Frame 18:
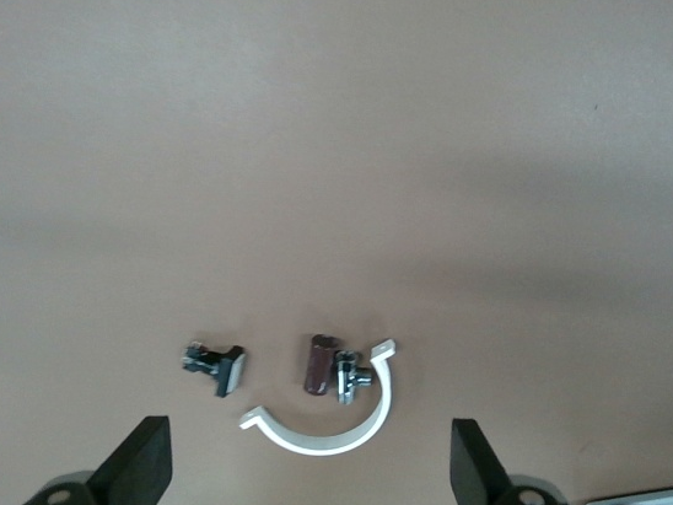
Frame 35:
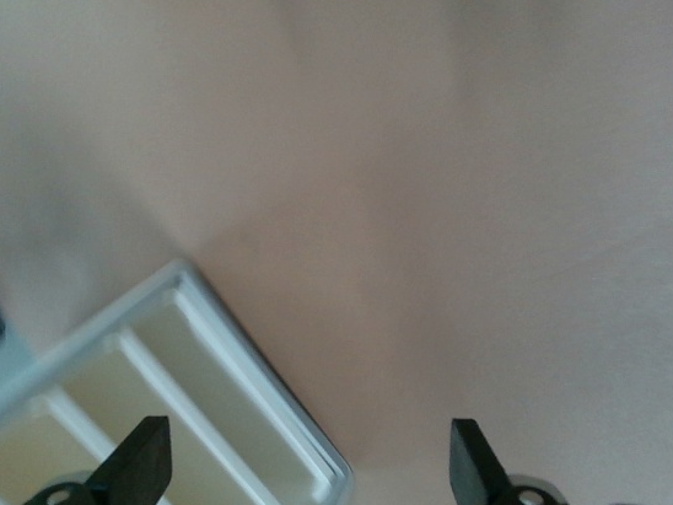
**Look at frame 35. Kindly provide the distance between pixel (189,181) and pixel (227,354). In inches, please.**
about 6.4 inches

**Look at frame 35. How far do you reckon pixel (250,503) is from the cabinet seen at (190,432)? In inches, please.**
about 3.4 inches

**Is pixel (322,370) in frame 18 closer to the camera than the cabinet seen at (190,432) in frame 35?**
no

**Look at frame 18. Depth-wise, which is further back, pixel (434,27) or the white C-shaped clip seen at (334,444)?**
the white C-shaped clip seen at (334,444)

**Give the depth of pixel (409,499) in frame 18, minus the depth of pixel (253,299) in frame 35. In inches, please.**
6.1 inches

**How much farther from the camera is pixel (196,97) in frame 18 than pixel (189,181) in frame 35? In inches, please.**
2.7 inches

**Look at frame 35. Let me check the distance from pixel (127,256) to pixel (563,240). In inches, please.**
about 15.8 inches

